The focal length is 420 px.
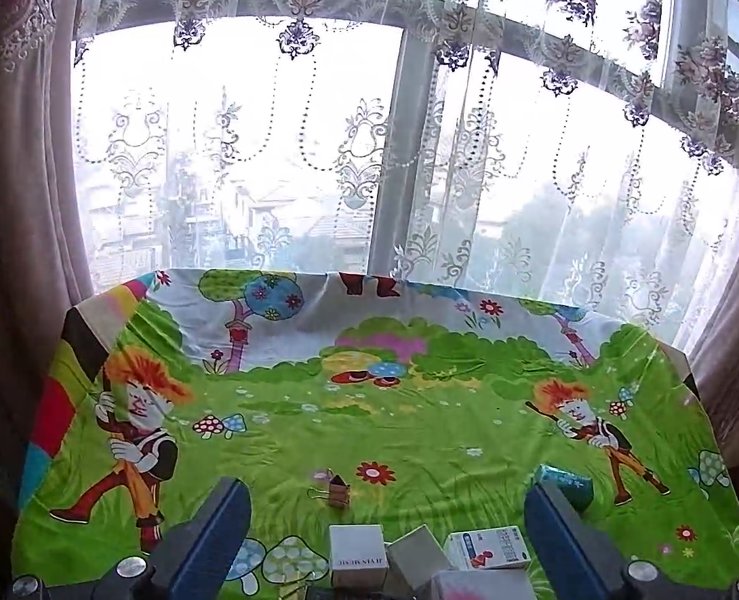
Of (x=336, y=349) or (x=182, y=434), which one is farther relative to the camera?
(x=336, y=349)

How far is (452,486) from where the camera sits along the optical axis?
1.335ft

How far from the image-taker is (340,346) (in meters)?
0.645

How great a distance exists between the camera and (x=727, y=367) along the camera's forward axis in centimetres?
80.7

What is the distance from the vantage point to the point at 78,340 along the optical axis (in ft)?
1.217

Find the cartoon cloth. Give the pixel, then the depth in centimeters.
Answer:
[324, 443], 44.8 centimeters

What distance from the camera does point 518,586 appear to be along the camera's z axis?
10.44 inches

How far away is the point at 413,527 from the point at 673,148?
94.2 centimetres

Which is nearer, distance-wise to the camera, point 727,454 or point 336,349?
point 336,349

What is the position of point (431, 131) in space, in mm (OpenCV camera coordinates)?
(107, -308, 708)

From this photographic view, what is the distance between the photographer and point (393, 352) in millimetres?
642

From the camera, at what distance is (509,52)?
2.051 ft

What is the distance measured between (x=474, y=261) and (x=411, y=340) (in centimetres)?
23.2

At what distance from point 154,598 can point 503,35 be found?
81.3 cm

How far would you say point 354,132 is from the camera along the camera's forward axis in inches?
27.32

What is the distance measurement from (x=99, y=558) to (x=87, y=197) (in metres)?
0.630

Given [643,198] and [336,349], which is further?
[643,198]

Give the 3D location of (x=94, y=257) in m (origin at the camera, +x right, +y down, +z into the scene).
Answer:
(-0.516, -0.101, 0.667)
